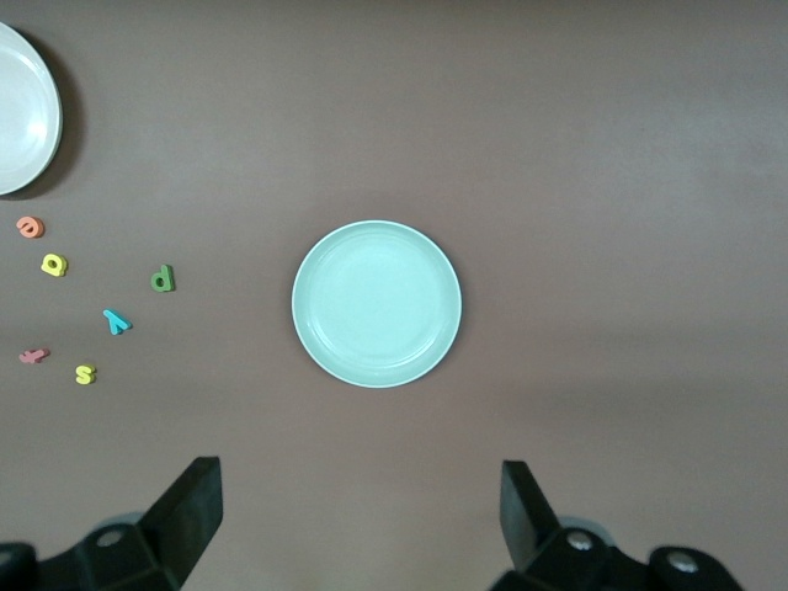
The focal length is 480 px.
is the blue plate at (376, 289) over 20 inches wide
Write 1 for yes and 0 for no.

0

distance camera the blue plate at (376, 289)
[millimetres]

roughly 571 millimetres

